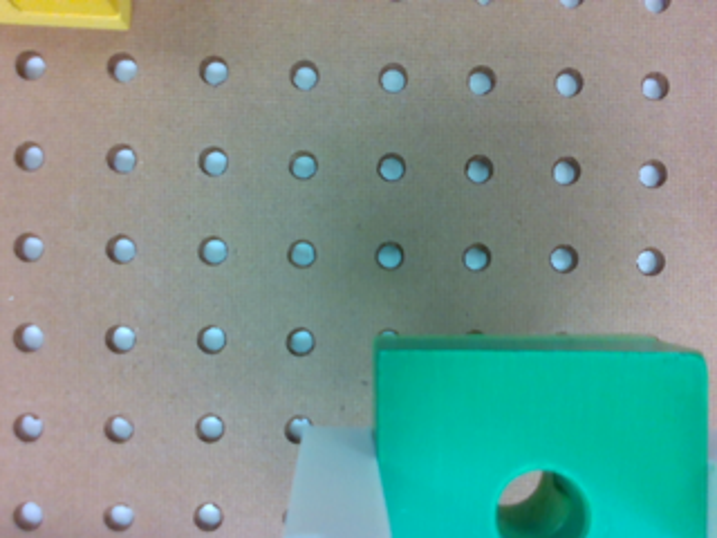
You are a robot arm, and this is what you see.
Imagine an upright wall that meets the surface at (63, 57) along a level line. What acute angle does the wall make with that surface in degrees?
Around 90°

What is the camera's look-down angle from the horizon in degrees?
Around 87°

